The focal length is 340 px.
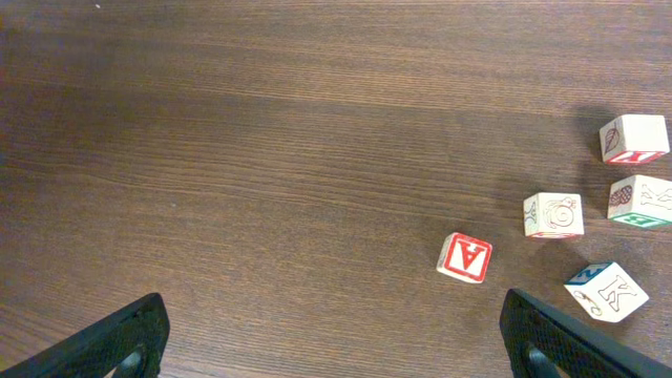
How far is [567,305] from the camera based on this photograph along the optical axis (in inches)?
10.55

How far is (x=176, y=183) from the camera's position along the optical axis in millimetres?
335

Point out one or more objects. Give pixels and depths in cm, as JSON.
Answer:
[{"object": "green-printed block", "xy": [641, 202], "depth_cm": 25.4}, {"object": "snail block", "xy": [554, 214], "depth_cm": 25.8}]

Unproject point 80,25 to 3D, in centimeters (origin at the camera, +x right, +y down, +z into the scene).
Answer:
(-31.0, -19.9, 40.8)

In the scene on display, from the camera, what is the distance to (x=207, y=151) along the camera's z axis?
0.341 metres

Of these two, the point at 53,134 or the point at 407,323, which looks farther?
the point at 53,134

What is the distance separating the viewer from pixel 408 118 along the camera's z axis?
32.8 centimetres

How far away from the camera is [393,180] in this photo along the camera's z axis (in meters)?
0.312

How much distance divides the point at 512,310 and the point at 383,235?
210mm

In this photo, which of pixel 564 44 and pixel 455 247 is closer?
pixel 455 247

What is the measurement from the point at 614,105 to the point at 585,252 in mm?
142

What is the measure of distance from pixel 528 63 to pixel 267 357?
1.188 feet

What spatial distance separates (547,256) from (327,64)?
272 mm

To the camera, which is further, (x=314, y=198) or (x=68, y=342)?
(x=314, y=198)

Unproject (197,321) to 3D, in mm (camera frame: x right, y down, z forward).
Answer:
(-121, 115, 296)

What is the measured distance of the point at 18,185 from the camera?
1.165ft

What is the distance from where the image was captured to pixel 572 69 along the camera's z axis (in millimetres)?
323

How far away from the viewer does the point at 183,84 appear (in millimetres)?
368
